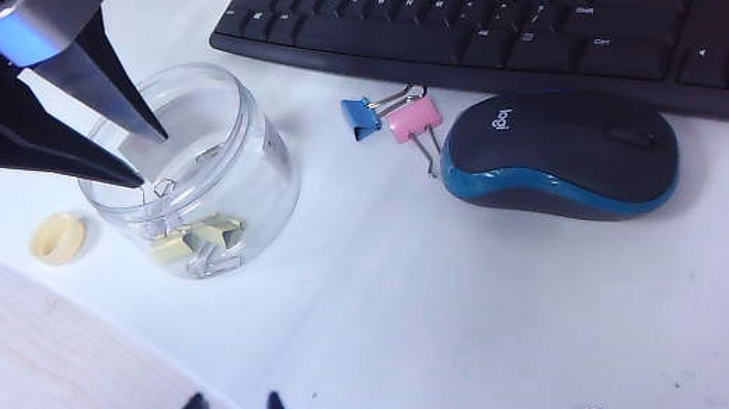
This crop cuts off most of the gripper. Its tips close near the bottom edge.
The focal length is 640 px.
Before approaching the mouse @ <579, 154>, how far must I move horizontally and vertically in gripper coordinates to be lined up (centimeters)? 12.1 centimeters to the right, 5.6 centimeters down.
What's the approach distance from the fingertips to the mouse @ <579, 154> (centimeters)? Around 16.4 centimeters.
